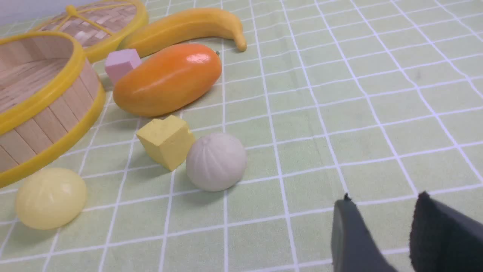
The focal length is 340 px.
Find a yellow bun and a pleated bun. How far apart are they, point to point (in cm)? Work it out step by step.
Yellow bun: at (51, 198), depth: about 27.6 cm
Pleated bun: at (216, 161), depth: about 26.9 cm
Offset across the image: about 13.6 cm
Depth offset = 27.6 - 26.9 = 0.7 cm
Total distance = sqrt(offset across the image^2 + depth offset^2) = sqrt(13.6^2 + 0.7^2) = 13.6 cm
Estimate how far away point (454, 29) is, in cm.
39.9
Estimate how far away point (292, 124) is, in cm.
33.5
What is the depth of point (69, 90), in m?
0.364
